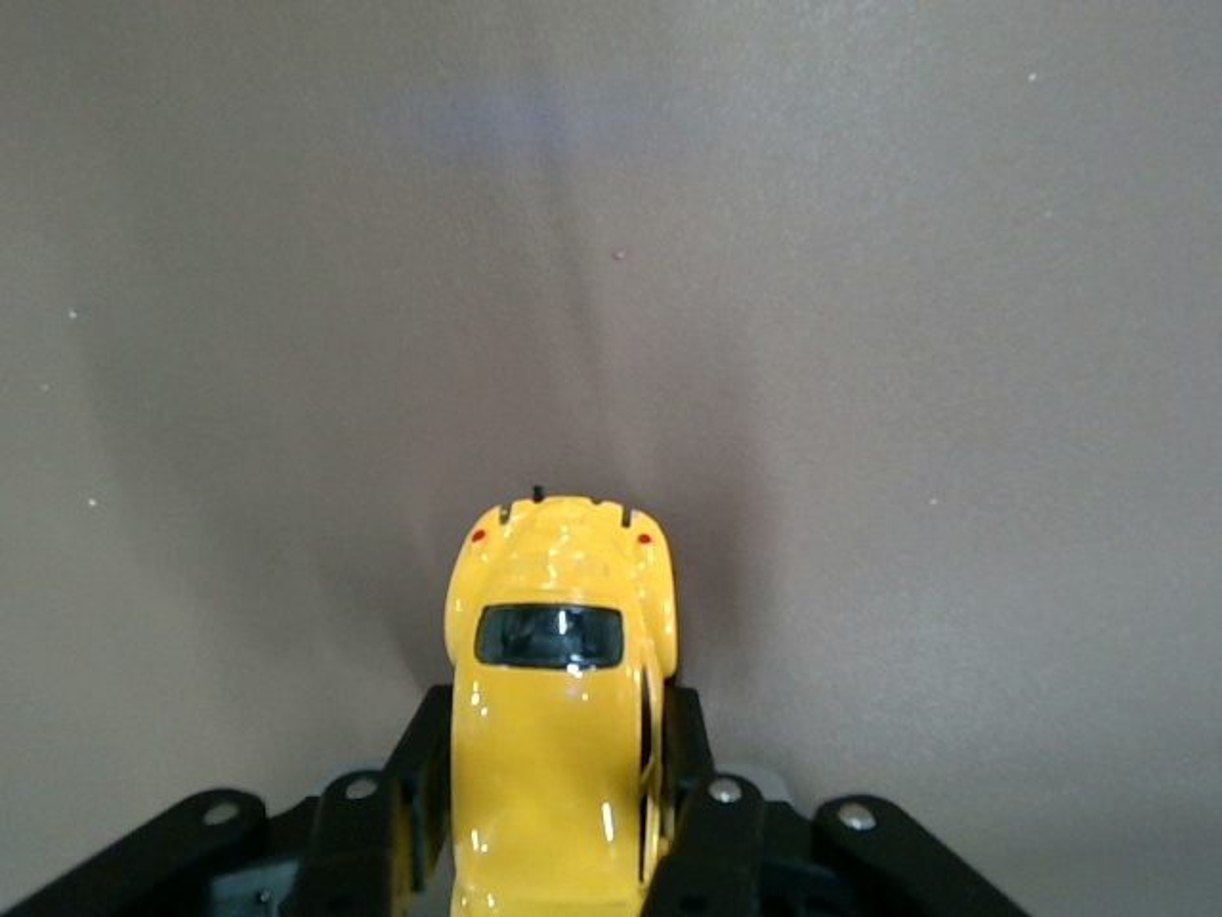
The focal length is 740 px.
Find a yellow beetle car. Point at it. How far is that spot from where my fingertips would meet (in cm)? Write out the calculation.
Where the fingertips would meet: pixel (566, 730), depth ≈ 16.4 cm
Yellow beetle car: pixel (562, 635), depth ≈ 13.2 cm
Ahead = object depth − fingertip depth = 13.2 − 16.4 = -3.2 cm
Right of the fingertips ≈ 0.1 cm
Down from the fingertips ≈ -2.9 cm
Straight-line distance = √(ahead² + right² + down²) = √((-3.2)² + 0.1² + (-2.9)²) = 4.3 cm
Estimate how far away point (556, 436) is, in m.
0.155
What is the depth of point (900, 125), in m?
0.142
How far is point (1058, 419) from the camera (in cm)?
14.7
